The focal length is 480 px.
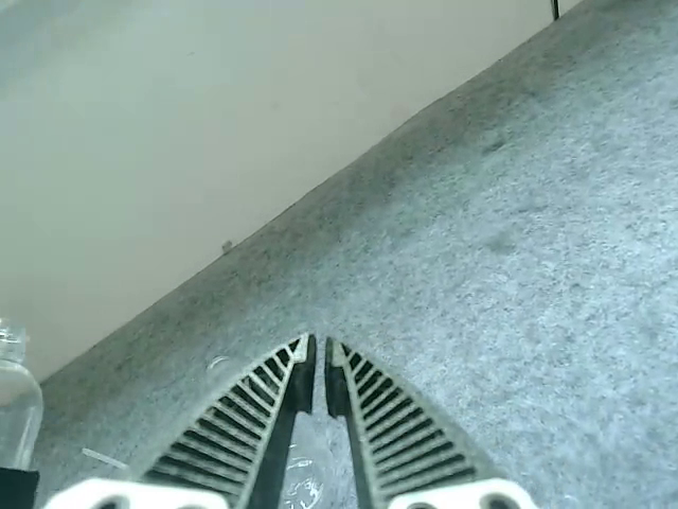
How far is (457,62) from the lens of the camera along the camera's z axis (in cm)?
45.2

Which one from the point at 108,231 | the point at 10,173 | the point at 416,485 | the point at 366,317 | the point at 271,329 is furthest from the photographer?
the point at 108,231

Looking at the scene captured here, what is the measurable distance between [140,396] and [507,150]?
0.32 m

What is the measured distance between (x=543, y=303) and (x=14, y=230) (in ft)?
1.29

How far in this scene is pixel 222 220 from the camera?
43.7cm

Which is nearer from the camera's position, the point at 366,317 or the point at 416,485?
the point at 416,485

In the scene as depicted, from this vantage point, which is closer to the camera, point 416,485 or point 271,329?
point 416,485

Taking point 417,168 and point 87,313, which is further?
point 87,313

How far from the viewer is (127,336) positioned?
0.42 m

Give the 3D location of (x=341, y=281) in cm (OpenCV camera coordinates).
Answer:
(-0.6, 1.8, 32.6)

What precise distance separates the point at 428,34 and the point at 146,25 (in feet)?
0.78

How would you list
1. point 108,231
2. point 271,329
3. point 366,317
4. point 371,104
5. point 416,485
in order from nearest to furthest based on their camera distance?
1. point 416,485
2. point 366,317
3. point 271,329
4. point 108,231
5. point 371,104

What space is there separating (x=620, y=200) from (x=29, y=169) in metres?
0.41

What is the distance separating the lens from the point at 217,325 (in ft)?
1.19

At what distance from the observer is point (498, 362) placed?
222mm

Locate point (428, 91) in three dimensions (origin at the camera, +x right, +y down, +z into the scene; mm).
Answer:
(74, -155, 455)

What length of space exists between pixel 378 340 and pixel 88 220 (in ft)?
0.91

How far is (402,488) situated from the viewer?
0.08 m

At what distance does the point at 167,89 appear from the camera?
37.8cm

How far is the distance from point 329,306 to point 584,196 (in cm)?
16.6

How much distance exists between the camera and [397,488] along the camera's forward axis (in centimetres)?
7.9

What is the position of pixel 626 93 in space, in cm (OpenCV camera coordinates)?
(18.7, -10.9, 32.4)

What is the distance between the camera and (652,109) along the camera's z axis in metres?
0.30
